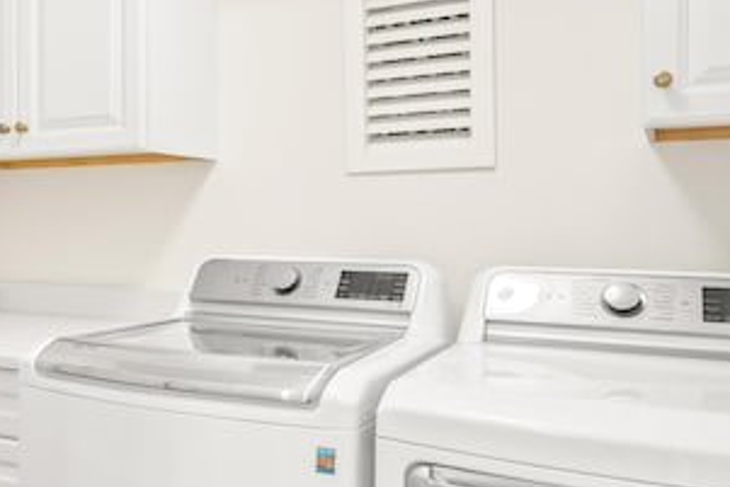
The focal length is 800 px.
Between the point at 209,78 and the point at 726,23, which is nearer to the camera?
the point at 726,23

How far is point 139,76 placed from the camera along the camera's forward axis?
6.51ft

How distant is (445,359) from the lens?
5.08 feet

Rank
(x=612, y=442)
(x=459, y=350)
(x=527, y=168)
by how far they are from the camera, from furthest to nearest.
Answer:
1. (x=527, y=168)
2. (x=459, y=350)
3. (x=612, y=442)

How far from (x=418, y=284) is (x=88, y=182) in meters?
1.21

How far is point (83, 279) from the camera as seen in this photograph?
8.12ft

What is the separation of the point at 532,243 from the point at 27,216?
1638 millimetres

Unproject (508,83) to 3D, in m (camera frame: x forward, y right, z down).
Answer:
(2.00, 0.34, -0.39)

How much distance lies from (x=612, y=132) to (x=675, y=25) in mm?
443

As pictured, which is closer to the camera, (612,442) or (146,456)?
(612,442)

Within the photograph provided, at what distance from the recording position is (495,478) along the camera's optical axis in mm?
1169

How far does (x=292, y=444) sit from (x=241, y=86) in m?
1.27

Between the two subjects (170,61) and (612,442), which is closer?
(612,442)

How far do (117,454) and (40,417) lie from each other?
210 mm

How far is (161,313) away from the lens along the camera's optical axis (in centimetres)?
233

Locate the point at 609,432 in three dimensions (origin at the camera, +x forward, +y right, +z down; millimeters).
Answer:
(1115, 317, 248)

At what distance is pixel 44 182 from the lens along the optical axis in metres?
2.54

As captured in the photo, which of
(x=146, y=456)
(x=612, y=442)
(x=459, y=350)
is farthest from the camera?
(x=459, y=350)

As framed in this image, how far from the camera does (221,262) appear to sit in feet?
6.72

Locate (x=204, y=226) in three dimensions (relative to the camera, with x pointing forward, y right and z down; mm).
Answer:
(2311, -476, -51)

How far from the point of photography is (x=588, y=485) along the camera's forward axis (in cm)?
112

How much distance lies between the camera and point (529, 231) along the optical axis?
1.99 metres

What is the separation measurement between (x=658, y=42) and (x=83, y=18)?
4.58 ft
